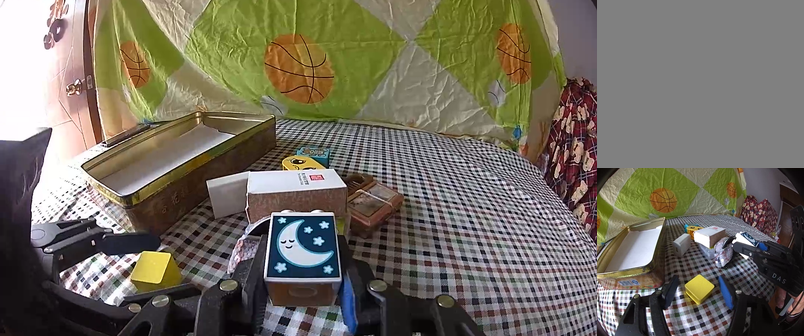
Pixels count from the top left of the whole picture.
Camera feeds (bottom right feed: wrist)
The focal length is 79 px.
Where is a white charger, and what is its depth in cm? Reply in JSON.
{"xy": [682, 245], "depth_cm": 15.8}
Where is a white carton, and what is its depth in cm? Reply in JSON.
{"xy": [711, 236], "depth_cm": 14.7}
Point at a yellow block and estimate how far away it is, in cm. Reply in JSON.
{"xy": [699, 287], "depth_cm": 9.5}
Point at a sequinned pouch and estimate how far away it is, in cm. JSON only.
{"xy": [724, 253], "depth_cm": 13.1}
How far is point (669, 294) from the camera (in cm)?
7.7
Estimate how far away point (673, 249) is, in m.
0.17
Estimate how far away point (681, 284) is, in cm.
11.9
